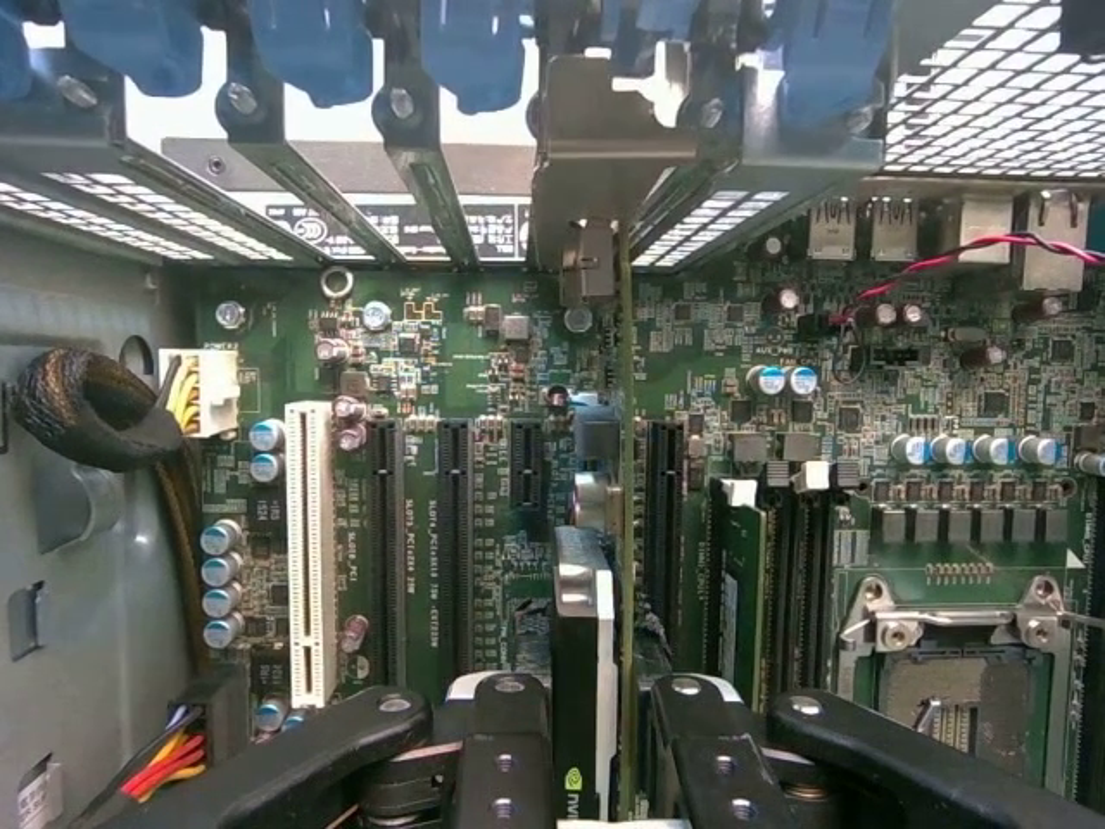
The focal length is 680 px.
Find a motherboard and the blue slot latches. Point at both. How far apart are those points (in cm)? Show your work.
Motherboard: at (451, 370), depth ≈ 19.9 cm
Blue slot latches: at (313, 42), depth ≈ 7.6 cm
Difference across the image ≈ 2.8 cm
Depth difference = 19.9 − 7.6 = 12.3 cm
Distance = √(difference across the image² + depth difference²) = √(2.8² + 12.3²) = 12.6 cm
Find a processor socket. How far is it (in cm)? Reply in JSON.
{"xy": [959, 664], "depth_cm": 21.1}
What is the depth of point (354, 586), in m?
0.201
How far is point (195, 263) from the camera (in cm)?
18.4
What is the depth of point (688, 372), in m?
0.202
